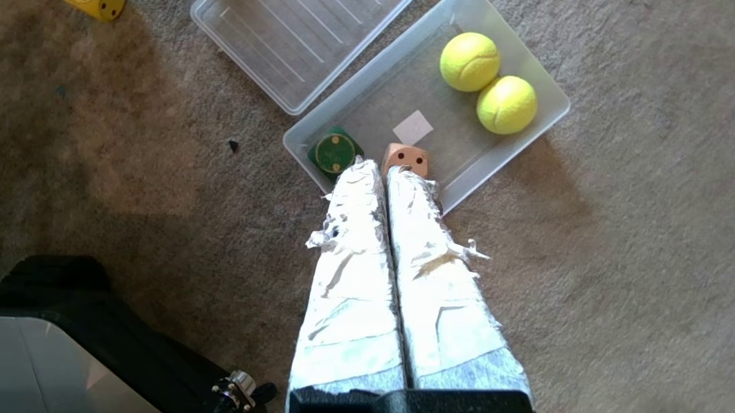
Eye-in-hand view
<question>Looking at this photo, what's the depth of the spot at (448, 45) (centimeters)? Answer in JSON.</question>
<answer>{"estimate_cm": 52.8}</answer>
<question>Between the spot at (462, 126) and the spot at (448, 45), how far is it (centimeters)? Answer in JSON.</question>
<answer>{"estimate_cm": 10.2}</answer>
<question>Depth estimate for the spot at (680, 56), please. Answer in centimeters. Answer in JSON.</question>
<answer>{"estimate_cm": 58.8}</answer>
<question>How far from the spot at (117, 131) is the spot at (276, 171) (centimeters)? Answer in JSON.</question>
<answer>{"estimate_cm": 21.3}</answer>
<question>How far do you reckon the spot at (680, 56) is from the spot at (476, 242) (centimeters)? Answer in JSON.</question>
<answer>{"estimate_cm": 35.6}</answer>
<question>Estimate the camera's range to the spot at (695, 348). Answer in centimeters. Answer in JSON.</question>
<answer>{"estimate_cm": 61.3}</answer>
<question>Estimate the distance from the camera to the spot at (117, 131). Answer in centimeters. Answer in JSON.</question>
<answer>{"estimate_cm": 55.7}</answer>
<question>How far from the camera would you say the spot at (476, 242) is (centimeters)? Answer in JSON.</question>
<answer>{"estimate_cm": 57.7}</answer>
